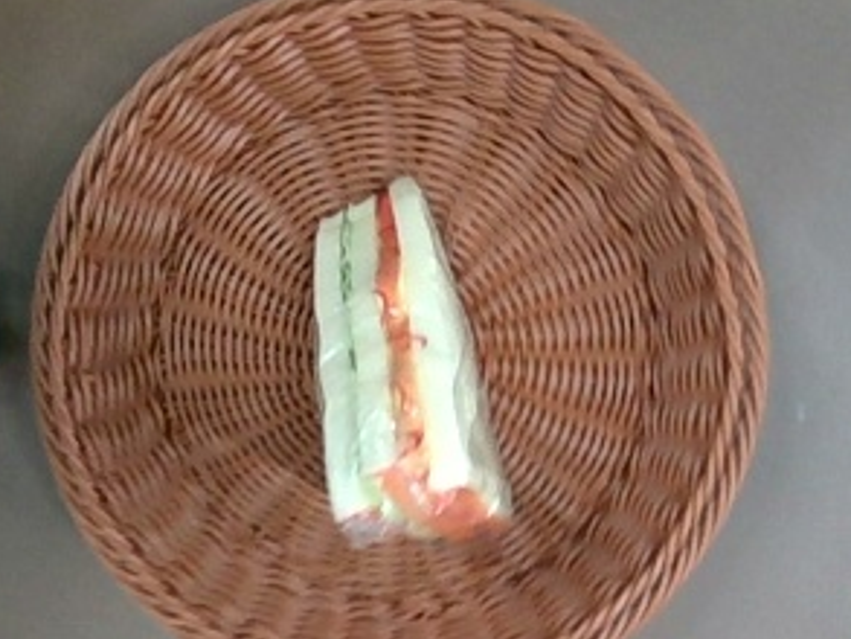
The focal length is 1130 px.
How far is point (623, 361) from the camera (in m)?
0.476
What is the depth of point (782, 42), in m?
0.465
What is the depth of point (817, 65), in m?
0.465
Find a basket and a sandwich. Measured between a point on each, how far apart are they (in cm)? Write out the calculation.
Basket: pixel (649, 137), depth ≈ 42.5 cm
Sandwich: pixel (408, 364), depth ≈ 40.0 cm
Offset across the image ≈ 12.6 cm
Depth offset = 42.5 - 40.0 = 2.5 cm
Straight-line distance = √(offset across the image² + depth offset²) = √(12.6² + 2.5²) = 12.8 cm
